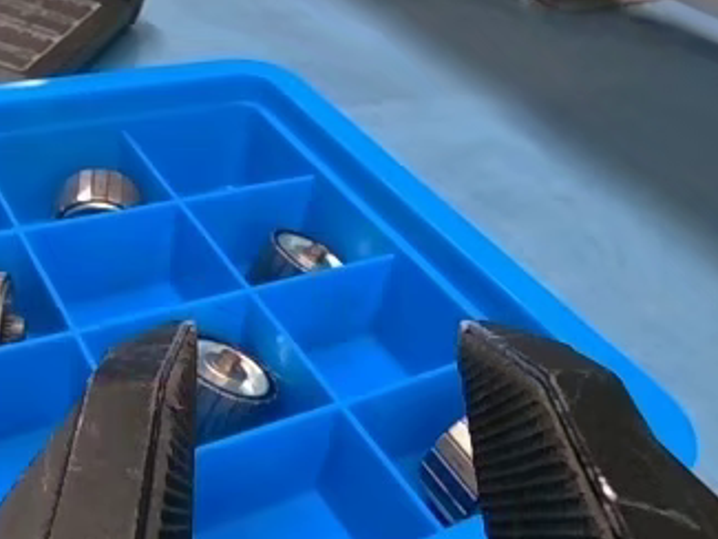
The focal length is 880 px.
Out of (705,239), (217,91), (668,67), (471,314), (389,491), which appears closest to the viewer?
(389,491)

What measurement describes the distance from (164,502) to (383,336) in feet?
0.74

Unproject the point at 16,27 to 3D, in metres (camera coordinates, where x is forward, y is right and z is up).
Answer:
(0.416, -0.170, 0.121)

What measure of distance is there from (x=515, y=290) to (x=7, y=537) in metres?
0.21

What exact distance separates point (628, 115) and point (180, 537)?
480 mm

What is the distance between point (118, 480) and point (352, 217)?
0.24 meters

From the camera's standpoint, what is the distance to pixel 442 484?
233mm

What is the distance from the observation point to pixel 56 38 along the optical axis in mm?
418

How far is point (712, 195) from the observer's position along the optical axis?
1.452 feet

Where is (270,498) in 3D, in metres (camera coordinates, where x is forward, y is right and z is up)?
(0.228, -0.023, -0.060)

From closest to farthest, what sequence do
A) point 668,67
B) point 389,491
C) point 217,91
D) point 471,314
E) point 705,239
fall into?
point 389,491, point 471,314, point 217,91, point 705,239, point 668,67

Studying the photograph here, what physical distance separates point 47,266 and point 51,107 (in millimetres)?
66

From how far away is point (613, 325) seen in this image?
340 mm

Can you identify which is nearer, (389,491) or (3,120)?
(389,491)

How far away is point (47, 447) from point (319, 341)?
21.4 cm

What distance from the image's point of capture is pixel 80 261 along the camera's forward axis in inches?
10.81

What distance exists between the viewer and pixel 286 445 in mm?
222

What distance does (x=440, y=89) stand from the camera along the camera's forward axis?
1.641ft

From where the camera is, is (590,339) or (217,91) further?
(217,91)

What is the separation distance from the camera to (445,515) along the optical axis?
232 mm

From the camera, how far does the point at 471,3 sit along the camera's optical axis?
2.066 feet

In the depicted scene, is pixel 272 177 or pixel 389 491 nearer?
pixel 389 491

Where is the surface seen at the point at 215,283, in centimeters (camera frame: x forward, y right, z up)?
(27.9, -4.6, -0.5)
